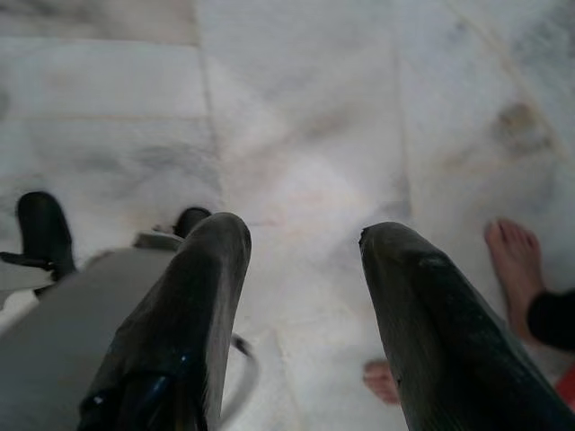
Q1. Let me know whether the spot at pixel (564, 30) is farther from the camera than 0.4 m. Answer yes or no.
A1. yes

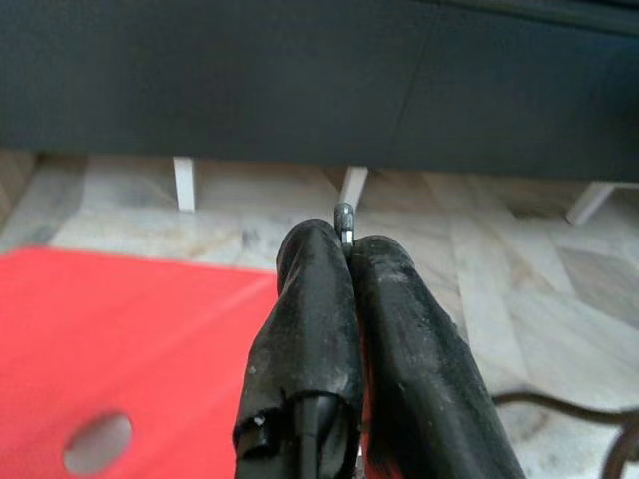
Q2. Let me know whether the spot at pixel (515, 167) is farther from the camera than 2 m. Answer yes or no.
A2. no

